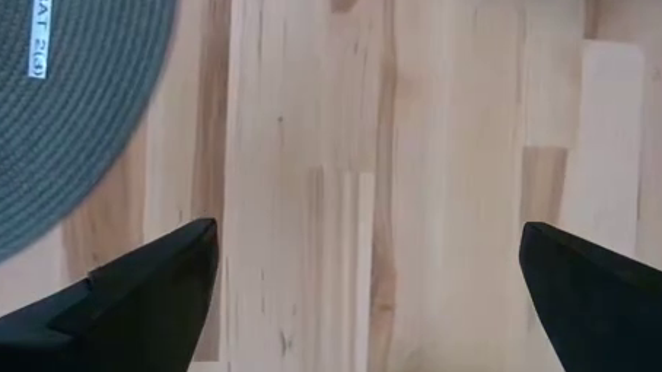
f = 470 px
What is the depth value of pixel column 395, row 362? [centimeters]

29.6

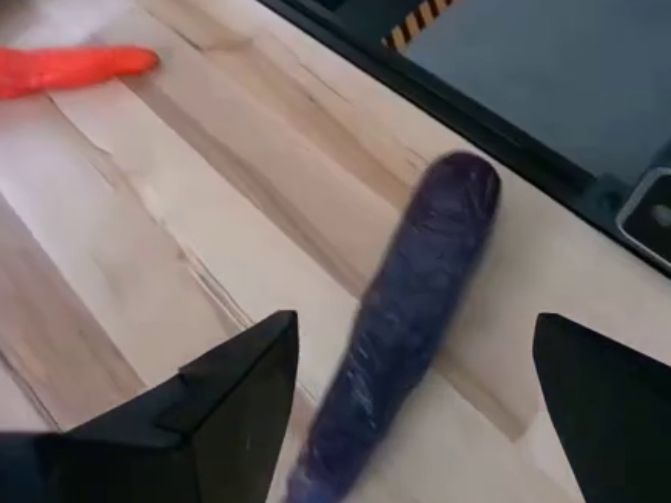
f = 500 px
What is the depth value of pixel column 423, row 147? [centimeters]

24.7

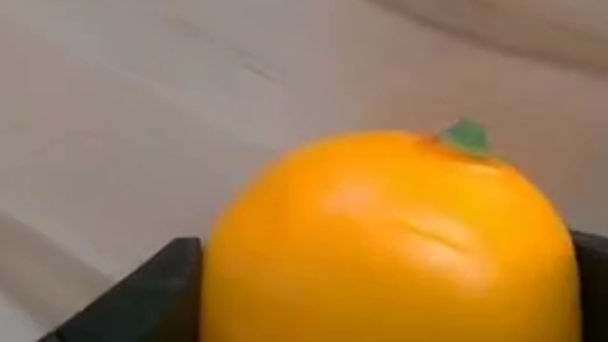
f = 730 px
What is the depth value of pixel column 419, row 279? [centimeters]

8.4

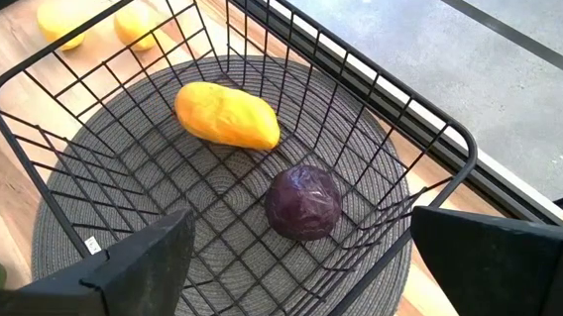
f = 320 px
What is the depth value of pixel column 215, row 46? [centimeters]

40.9

